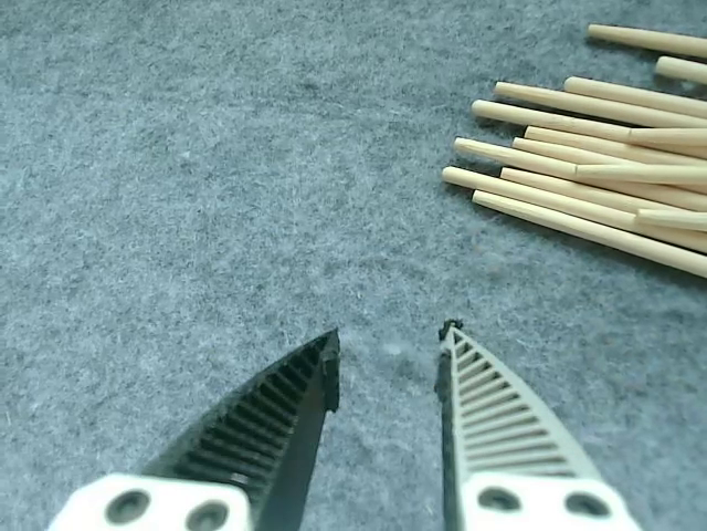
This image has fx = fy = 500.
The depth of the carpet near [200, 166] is 0.210 m.
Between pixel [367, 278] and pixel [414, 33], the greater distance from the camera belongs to pixel [414, 33].
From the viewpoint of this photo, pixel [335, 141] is 0.197 m away.
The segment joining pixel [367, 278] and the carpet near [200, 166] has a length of 0.091 m.
